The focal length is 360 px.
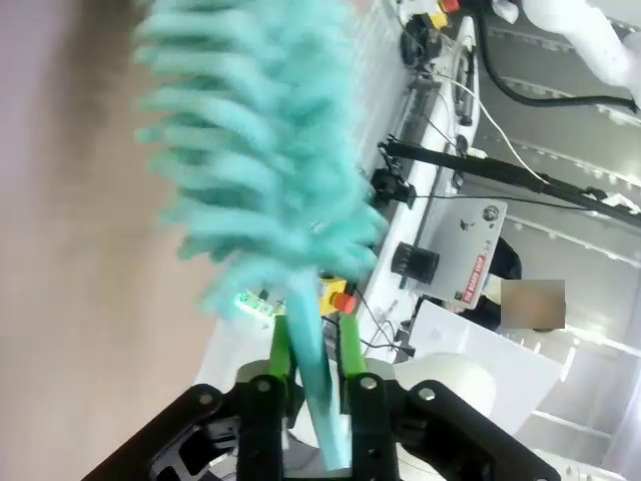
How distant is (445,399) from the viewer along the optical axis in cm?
9.3

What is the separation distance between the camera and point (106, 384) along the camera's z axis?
0.753ft

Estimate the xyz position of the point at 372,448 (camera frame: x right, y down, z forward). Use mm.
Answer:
(14, 48, 77)

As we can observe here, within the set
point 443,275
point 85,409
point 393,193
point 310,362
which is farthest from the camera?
point 443,275

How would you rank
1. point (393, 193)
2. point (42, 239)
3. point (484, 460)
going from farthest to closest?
point (393, 193), point (42, 239), point (484, 460)

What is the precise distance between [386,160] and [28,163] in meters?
0.76

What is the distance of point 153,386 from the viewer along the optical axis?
0.914 feet

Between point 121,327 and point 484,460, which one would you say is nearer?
point 484,460

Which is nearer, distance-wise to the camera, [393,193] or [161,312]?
[161,312]

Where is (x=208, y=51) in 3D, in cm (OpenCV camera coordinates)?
(-3.0, -5.6, 9.1)

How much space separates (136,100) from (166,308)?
6.32 inches

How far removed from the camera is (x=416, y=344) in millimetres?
864

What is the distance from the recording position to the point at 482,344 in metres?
0.79

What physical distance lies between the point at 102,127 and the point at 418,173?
830 millimetres

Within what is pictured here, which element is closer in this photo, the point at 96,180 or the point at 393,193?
the point at 96,180

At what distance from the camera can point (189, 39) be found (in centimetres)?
9.3

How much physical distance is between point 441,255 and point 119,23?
1093 mm

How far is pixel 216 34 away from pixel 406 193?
2.566 ft

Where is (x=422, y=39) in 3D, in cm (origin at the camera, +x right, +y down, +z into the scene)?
(27.8, -53.0, 79.1)

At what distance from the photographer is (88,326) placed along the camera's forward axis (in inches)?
8.15

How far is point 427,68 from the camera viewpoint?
87.4 cm

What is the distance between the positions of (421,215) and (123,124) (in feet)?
3.01

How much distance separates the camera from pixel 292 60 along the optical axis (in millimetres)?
94
